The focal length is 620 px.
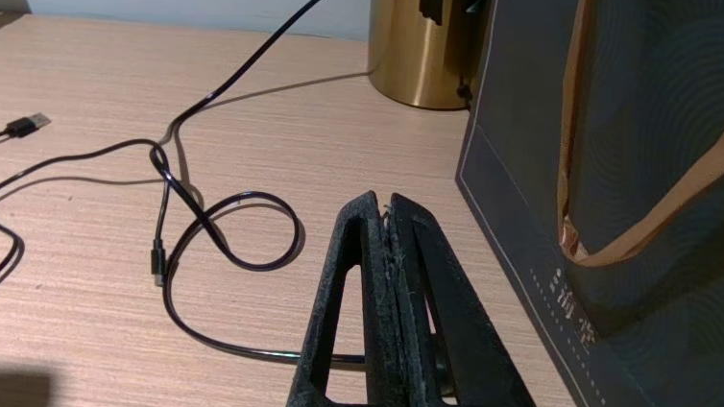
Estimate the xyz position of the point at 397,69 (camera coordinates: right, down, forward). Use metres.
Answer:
(0.027, -0.111, 0.528)

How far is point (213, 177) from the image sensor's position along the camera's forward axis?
45.1 centimetres

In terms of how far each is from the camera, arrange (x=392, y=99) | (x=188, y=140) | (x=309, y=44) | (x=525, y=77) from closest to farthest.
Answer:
(x=525, y=77) → (x=188, y=140) → (x=392, y=99) → (x=309, y=44)

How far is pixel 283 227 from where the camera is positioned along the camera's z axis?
1.363ft

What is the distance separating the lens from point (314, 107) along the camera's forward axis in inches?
20.69

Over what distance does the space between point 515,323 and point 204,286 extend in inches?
7.41

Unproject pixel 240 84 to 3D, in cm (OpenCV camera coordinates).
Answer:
(-10.9, -10.4, 54.7)

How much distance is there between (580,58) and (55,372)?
300mm

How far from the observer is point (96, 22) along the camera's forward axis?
2.051 ft

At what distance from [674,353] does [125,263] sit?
30.6 centimetres

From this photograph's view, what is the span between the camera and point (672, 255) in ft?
0.803

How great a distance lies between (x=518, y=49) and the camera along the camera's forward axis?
34.0 cm

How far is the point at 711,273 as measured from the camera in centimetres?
22.7

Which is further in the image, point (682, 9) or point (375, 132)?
point (375, 132)

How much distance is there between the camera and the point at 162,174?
1.453 ft

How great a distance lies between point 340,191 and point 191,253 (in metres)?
0.114

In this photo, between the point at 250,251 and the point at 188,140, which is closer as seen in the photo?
the point at 250,251

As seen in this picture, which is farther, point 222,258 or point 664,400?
point 222,258

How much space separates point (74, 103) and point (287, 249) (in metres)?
0.252

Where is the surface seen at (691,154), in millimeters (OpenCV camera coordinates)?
(117, -17, 228)

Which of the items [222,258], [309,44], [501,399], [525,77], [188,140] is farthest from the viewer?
[309,44]

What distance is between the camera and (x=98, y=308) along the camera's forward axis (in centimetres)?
35.5

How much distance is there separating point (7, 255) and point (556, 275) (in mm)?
332
